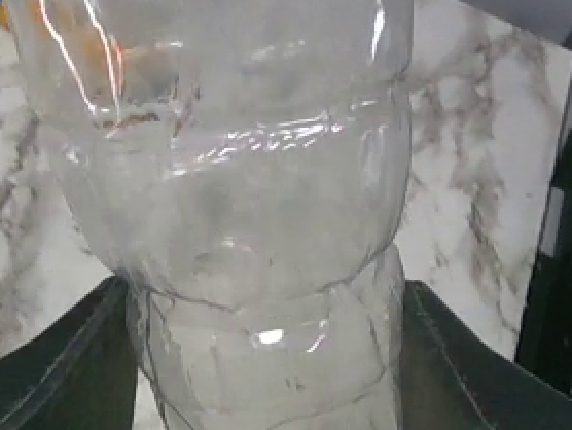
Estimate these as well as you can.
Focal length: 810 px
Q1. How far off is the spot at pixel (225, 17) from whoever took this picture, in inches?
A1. Approximately 4.9 in

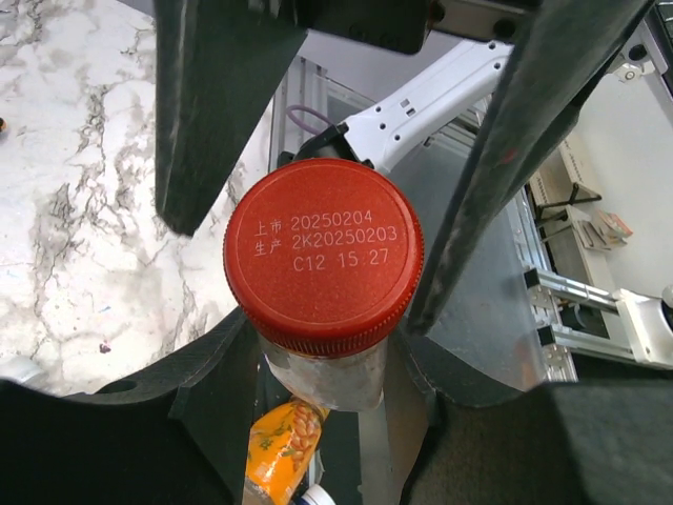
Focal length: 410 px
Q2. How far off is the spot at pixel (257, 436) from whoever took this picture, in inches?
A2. Approximately 14.4 in

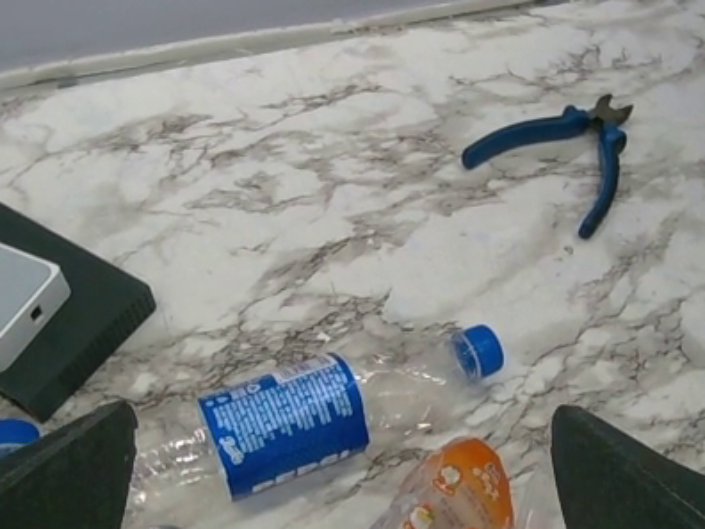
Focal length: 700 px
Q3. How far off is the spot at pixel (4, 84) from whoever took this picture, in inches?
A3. Approximately 23.9 in

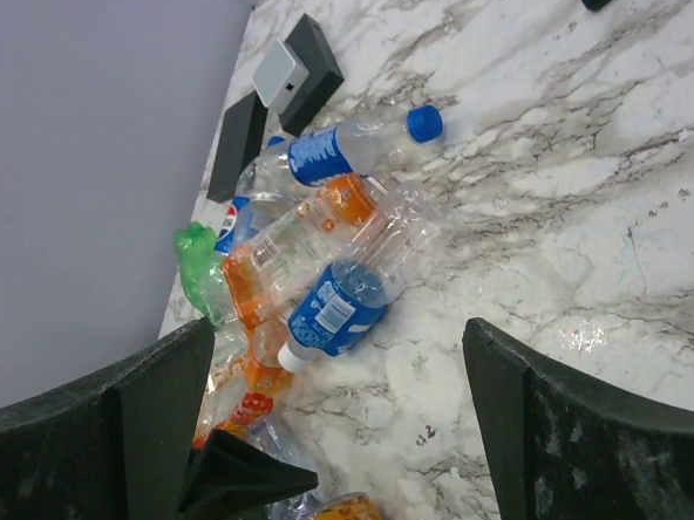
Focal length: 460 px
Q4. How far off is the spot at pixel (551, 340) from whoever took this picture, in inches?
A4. Approximately 11.6 in

